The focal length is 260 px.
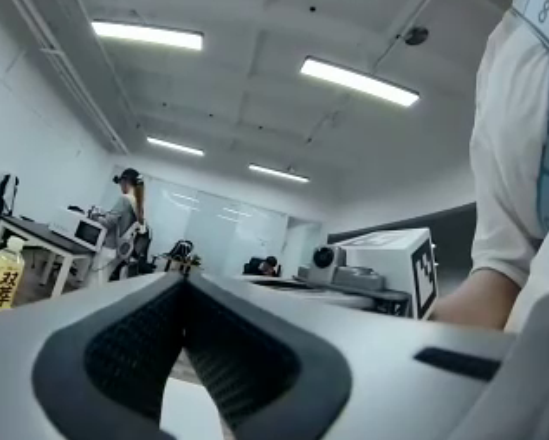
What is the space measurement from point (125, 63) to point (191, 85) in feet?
4.050

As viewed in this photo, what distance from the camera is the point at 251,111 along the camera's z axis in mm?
4490

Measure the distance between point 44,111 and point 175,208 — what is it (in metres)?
3.230

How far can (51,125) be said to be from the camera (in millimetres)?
2820

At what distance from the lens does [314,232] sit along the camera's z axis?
633.3 centimetres

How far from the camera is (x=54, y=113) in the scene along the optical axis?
9.209 ft

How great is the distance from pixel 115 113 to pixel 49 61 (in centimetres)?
209.3

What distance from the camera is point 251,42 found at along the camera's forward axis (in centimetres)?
278.8

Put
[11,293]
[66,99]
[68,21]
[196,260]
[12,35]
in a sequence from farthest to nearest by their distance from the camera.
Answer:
[196,260] → [66,99] → [68,21] → [12,35] → [11,293]

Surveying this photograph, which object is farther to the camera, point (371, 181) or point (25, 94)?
point (371, 181)

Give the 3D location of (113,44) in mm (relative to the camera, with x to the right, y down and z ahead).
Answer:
(-2327, -2646, 2829)

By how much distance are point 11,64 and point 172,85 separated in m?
2.673

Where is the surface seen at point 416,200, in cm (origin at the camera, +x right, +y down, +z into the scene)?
(221.8, -22.5, 417.7)

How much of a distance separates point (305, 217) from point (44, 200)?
5323mm

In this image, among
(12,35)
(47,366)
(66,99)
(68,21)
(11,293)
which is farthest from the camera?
(66,99)

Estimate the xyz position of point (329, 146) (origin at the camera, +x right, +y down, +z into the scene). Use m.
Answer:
(1.165, -1.438, 5.356)

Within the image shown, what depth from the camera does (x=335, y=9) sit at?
7.379 feet

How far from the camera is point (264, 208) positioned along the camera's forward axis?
5883 mm

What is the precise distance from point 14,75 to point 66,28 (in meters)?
1.014

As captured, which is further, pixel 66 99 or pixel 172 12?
pixel 66 99

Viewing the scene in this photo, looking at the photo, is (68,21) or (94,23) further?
(68,21)

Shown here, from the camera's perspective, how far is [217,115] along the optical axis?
4.778 metres

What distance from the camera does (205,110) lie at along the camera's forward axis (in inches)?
181.96
